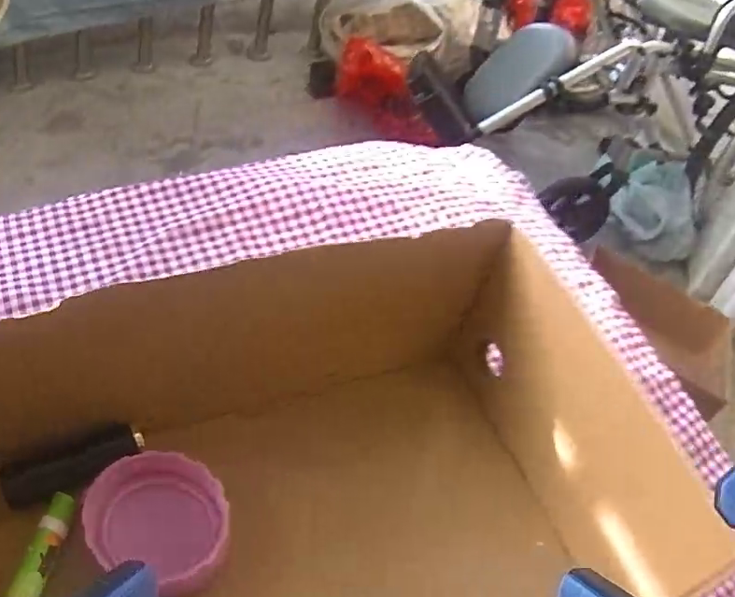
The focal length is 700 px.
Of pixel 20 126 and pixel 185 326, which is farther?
pixel 20 126

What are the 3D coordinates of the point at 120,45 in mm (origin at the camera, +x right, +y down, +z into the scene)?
(-552, -593, 1461)

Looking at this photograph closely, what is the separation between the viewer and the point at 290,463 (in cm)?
34.5

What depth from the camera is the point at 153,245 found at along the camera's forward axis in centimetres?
44.2

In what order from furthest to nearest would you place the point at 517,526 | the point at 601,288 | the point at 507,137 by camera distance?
the point at 507,137 → the point at 601,288 → the point at 517,526

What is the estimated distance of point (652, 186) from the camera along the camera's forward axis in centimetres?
129.7

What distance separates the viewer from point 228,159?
132.4 cm

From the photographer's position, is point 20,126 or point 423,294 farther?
point 20,126

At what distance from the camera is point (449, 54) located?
4.765ft

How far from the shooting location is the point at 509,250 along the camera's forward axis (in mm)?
363

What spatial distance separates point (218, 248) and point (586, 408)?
25.2 cm

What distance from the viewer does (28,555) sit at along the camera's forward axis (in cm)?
26.6

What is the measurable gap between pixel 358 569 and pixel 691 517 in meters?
0.155

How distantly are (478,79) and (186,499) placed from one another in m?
0.970

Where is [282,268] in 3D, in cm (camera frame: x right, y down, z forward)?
(-3.7, -1.3, 30.6)

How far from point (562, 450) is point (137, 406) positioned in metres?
0.212

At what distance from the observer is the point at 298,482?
1.110 feet

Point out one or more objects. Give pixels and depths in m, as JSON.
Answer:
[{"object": "green cylindrical tube", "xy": [39, 547], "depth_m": 0.269}]
